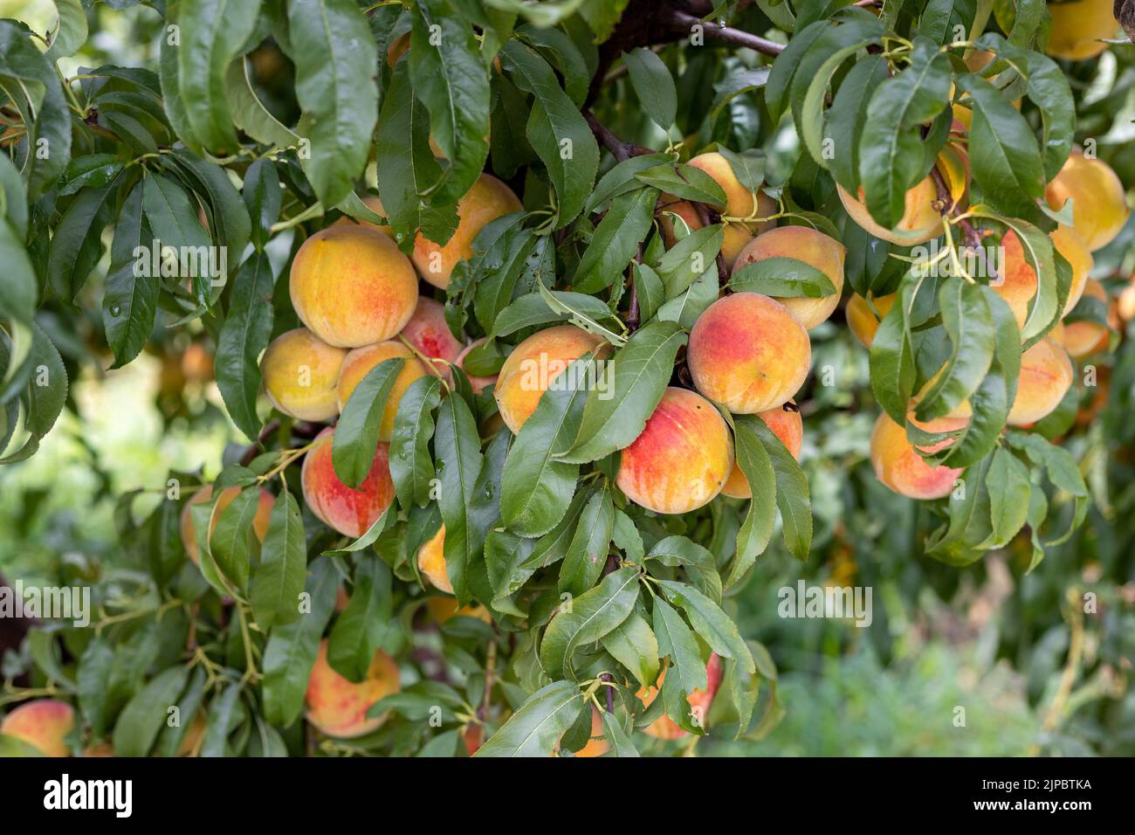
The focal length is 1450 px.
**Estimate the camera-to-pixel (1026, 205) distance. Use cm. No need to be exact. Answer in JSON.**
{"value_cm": 77}

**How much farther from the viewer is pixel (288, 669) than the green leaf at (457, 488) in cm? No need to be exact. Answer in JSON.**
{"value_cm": 16}

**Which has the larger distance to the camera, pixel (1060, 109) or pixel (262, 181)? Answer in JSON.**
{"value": "pixel (262, 181)"}

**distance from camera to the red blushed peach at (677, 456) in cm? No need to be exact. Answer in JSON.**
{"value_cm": 81}

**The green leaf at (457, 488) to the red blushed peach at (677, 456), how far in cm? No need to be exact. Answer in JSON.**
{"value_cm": 14}

